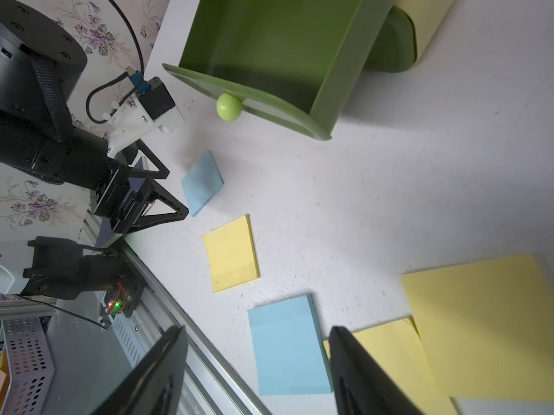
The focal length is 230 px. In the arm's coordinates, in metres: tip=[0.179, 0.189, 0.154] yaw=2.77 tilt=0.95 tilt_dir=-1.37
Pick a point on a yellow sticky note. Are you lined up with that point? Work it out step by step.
Yellow sticky note: at (502, 348)
Where the gripper would land if it went straight down: (352, 307)
Offset right in the picture ≈ 0.091 m
Offset up in the picture ≈ -0.017 m
Picture right, in the arm's axes = (cos(yaw), sin(yaw)) = (cos(2.77), sin(2.77)) = (-0.932, 0.363)
Picture up, in the arm's axes = (-sin(yaw), cos(yaw)) = (-0.363, -0.932)
Move = offset right · picture right + offset up · picture up = 0.091 · (-0.932, 0.363) + (-0.017) · (-0.363, -0.932) = (-0.079, 0.049) m
Target = tip + move = (0.179, 0.189) + (-0.079, 0.049) = (0.100, 0.238) m
Distance to move = √((-0.079)² + 0.049²) = 0.093 m
Lined up (within 0.02 m)? 0.093 ≥ 0.02, so no
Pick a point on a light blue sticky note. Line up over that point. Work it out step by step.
Light blue sticky note: at (290, 353)
Where the gripper would land if it went straight down: (352, 307)
Offset right in the picture ≈ -0.064 m
Offset up in the picture ≈ -0.044 m
Picture right, in the arm's axes = (cos(yaw), sin(yaw)) = (cos(2.77), sin(2.77)) = (-0.932, 0.363)
Picture up, in the arm's axes = (-sin(yaw), cos(yaw)) = (-0.363, -0.932)
Move = offset right · picture right + offset up · picture up = -0.064 · (-0.932, 0.363) + (-0.044) · (-0.363, -0.932) = (0.076, 0.018) m
Target = tip + move = (0.179, 0.189) + (0.076, 0.018) = (0.255, 0.207) m
Distance to move = √(0.076² + 0.018²) = 0.078 m
Lined up already (within 0.02 m)? 0.078 ≥ 0.02, so no
